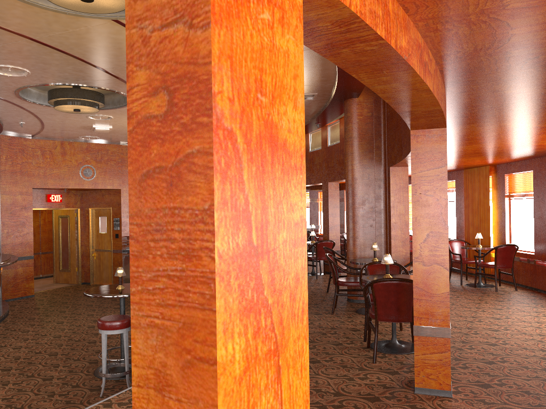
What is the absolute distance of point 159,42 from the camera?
100 centimetres

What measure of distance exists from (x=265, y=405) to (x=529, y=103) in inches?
140

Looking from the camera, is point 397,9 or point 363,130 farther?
point 363,130

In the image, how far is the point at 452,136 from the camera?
533 centimetres

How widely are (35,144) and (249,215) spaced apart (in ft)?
36.5

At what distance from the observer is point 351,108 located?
729cm

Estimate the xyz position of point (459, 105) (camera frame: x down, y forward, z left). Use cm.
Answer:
(-83, 372, -147)

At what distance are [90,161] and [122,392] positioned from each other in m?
8.62

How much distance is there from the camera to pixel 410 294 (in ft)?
14.2

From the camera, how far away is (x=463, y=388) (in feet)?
12.4

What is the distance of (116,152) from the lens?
11.7 metres

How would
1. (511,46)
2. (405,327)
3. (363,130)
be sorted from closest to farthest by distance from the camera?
(511,46), (405,327), (363,130)

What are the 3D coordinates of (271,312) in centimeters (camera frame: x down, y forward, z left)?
(23, 106, 0)

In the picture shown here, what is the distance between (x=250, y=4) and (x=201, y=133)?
0.32 m

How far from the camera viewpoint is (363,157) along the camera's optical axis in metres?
7.26

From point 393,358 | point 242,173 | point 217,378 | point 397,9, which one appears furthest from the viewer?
point 393,358

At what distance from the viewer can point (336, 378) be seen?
404 centimetres

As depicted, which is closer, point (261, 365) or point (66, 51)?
point (261, 365)

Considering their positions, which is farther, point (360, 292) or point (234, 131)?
point (360, 292)

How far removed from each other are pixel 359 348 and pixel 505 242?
5388 millimetres

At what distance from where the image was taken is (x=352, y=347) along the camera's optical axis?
493 centimetres

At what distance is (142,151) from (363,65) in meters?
1.26

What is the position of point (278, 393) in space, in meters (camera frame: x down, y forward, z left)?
(0.42, 1.08, -0.01)
